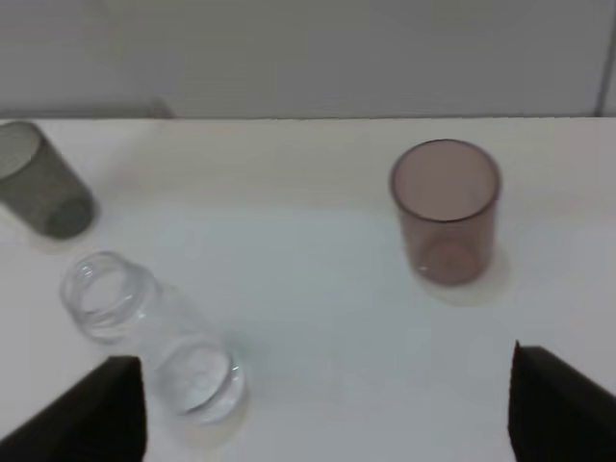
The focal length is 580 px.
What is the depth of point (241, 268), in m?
0.497
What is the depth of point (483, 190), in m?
0.422
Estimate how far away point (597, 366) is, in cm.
40.4
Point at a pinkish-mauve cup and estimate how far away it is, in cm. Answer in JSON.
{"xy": [445, 213], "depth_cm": 45.2}
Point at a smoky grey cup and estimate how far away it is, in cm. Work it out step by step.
Location: (43, 184)
Opposite edges: (7, 206), (63, 160)
Size in pixels = √((63 - 7)² + (206 - 160)²) = 72 px
Real size ≈ 6.1 cm
Depth = focal length · real size / size in pixels = 580 · 6.1 / 72 = 49.1 cm
